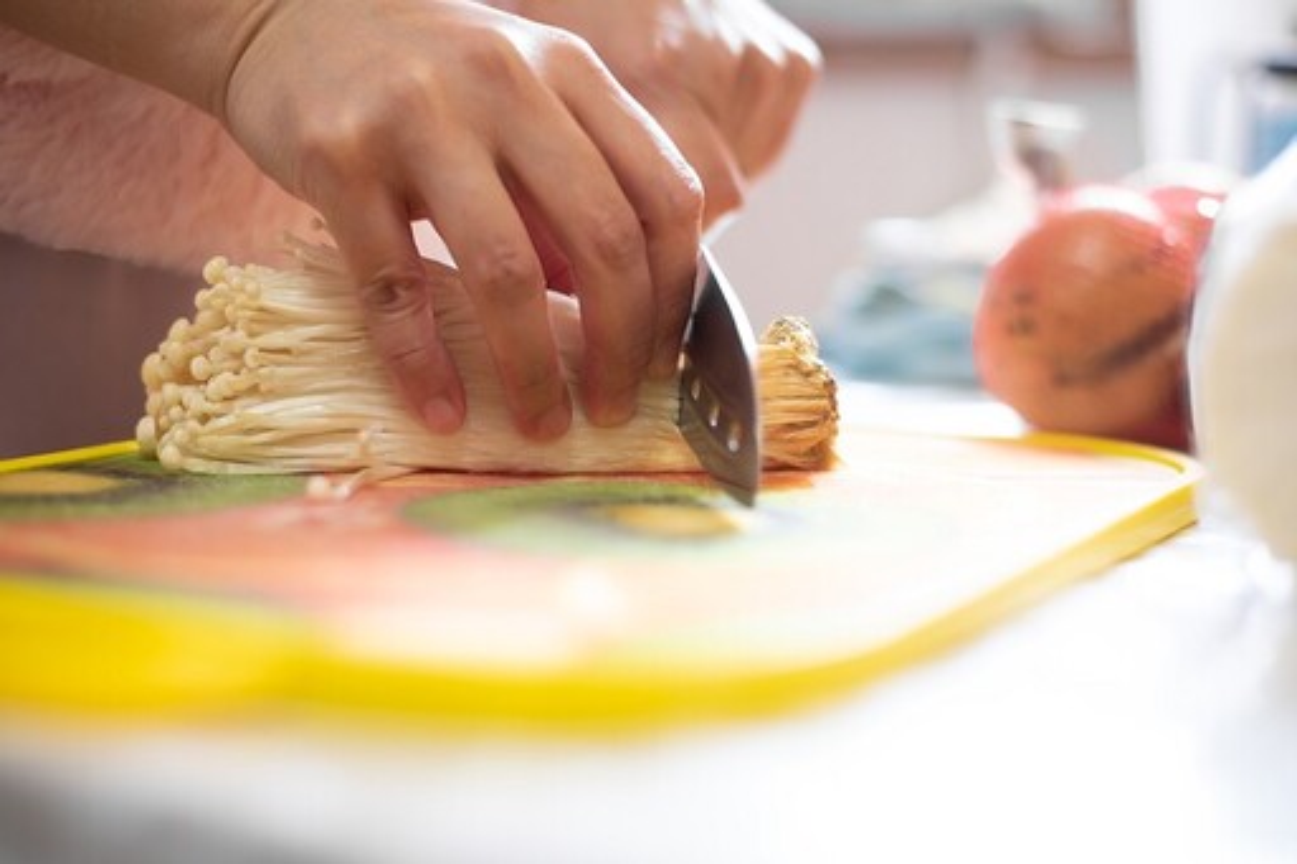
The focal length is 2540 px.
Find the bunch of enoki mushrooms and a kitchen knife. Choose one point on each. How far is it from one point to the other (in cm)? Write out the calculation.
Bunch of enoki mushrooms: at (355, 414), depth ≈ 53.8 cm
Kitchen knife: at (720, 386), depth ≈ 51.9 cm
Difference in the image plane ≈ 7.7 cm
Depth difference = 53.8 - 51.9 = 1.9 cm
Straight-line distance = √(difference in the image plane² + depth difference²) = √(7.7² + 1.9²) = 7.9 cm
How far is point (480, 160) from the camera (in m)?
0.50
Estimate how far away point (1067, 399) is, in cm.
64.9
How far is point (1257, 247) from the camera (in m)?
0.44
